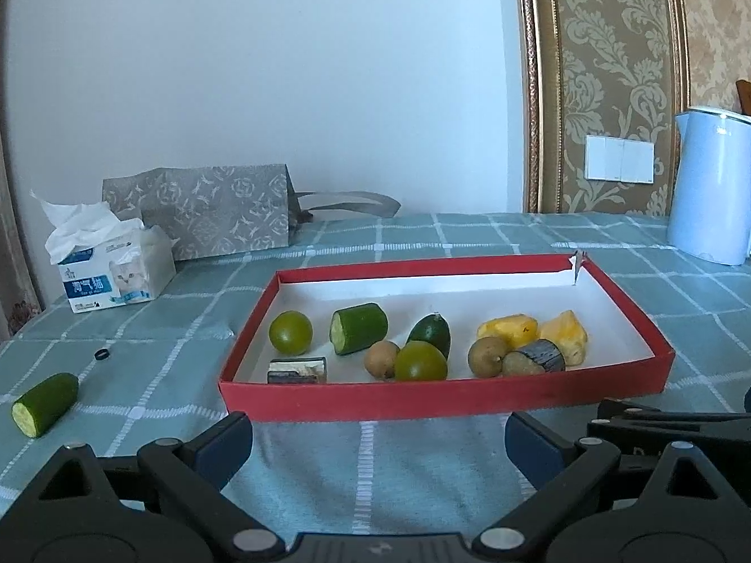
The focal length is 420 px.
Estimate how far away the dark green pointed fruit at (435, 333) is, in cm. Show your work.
Actual span ≈ 2.8 cm
Endpoints: (415, 325), (451, 339)
Span in the image = sqrt((451 - 415)^2 + (339 - 325)^2) = 39 px
Depth = focal length * actual span / span in the image = 420 * 2.8 / 39 = 30.2 cm
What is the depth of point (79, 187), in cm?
80.2
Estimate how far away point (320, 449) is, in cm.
24.4
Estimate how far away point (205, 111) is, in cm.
75.3
